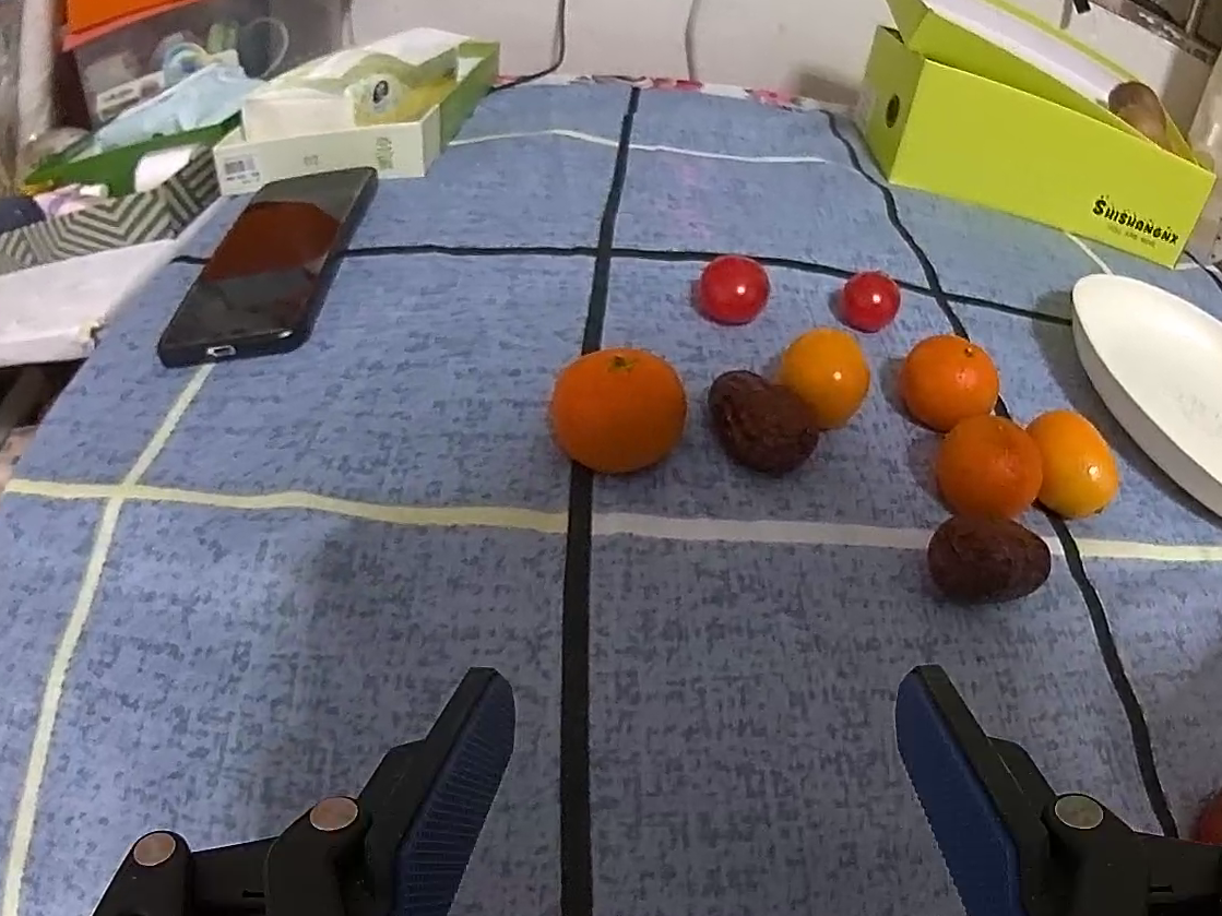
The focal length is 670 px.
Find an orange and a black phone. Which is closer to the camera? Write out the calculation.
Orange: pixel (616, 411), depth ≈ 18.7 cm
Black phone: pixel (258, 292), depth ≈ 23.4 cm
Depths: 18.7 < 23.4
Closer to the camera: orange
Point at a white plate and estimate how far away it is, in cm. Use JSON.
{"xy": [1198, 401], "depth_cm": 28.7}
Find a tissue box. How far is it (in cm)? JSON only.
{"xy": [404, 149], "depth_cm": 32.0}
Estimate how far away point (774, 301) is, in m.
0.280
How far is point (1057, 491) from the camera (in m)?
0.206
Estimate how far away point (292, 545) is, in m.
0.168
